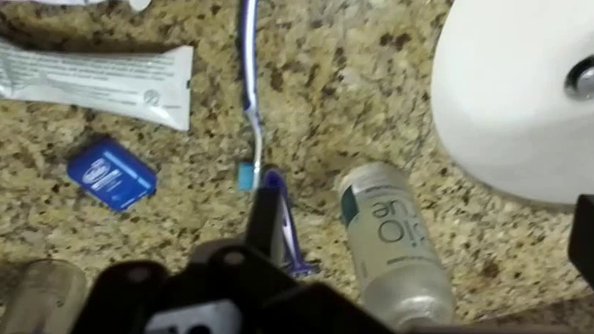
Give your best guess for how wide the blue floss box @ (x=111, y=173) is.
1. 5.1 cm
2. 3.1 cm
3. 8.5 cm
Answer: 1
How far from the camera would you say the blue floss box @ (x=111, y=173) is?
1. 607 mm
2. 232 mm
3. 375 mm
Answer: 3
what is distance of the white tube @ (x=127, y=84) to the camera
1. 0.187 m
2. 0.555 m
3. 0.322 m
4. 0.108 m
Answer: 3
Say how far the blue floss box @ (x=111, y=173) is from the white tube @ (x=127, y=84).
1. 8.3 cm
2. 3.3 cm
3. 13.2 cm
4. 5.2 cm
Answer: 1
